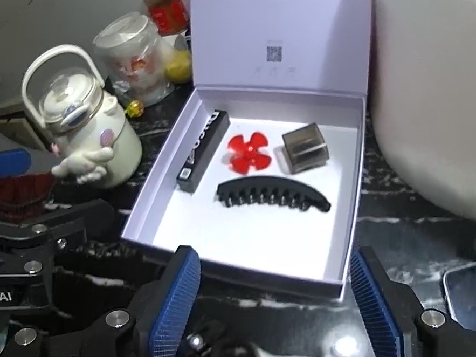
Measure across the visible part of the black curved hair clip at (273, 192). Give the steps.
Actual size ≈ 11.8 cm
Edges: (217, 189), (322, 195)
Apparent size = √((322 − 217)² + (195 − 189)²) = 105 px
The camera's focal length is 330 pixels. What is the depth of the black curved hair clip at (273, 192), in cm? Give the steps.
Distance from the camera = focal length × actual size / apparent size = 330 × 11.8 / 105 = 37.1 cm
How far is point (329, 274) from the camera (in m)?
0.315
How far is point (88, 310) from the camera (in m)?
0.319
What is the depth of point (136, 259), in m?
0.354
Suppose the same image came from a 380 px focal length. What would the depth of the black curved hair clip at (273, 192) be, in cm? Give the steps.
Distance from the camera = focal length × actual size / apparent size = 380 × 11.8 / 105 = 42.7 cm
